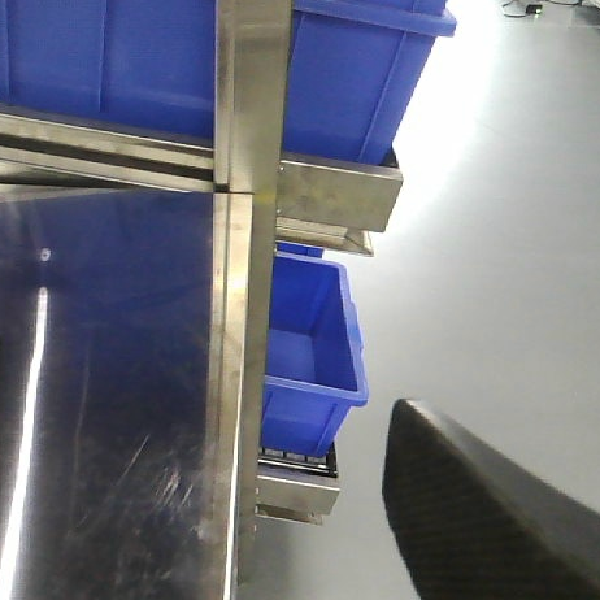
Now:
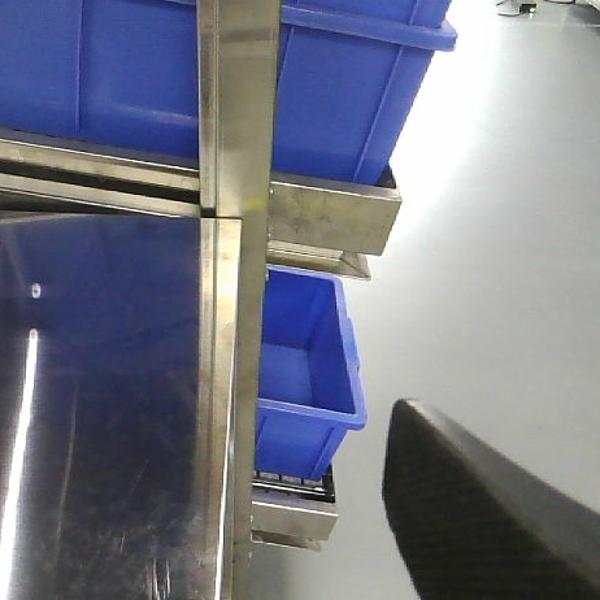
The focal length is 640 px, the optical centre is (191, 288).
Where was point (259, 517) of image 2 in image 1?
[263, 490]
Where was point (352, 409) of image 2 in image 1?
[355, 387]
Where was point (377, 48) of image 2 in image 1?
[381, 35]
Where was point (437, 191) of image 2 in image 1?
[440, 187]
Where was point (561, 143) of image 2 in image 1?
[564, 141]
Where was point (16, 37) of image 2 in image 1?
[43, 23]
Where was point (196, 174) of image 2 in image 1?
[211, 153]
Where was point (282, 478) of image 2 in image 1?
[286, 455]
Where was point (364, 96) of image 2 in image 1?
[368, 81]
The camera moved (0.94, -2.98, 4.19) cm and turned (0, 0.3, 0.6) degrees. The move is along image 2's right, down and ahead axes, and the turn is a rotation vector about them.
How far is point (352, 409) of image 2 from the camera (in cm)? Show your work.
Match in image 1: (355, 387)
Lens distortion: small
With the camera's turn undone = (355, 387) rotated by (0, -0.3, -0.6) degrees = (352, 385)
Shift in y = 385 − 409 = -24 px
Pixels from centre = 385 − 288 = 97 px
Depth = (focal length × move down − pixels from centre × move ahead) ÷ shift = (640 × (-2.98) − 97 × 4.19) ÷ (-24) = (-1907.2 − 406.43) ÷ (-24) = -2313.63 ÷ (-24) = 96.4 cm
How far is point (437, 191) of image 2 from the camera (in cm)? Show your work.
Match in image 1: (440, 187)
Lens distortion: small
With the camera's turn undone = (440, 187) rotated by (0, -0.3, -0.6) degrees = (435, 185)
Shift in y = 185 − 191 = -6 px, too small to triangulate
Depth by eye ≈ 211.7 cm
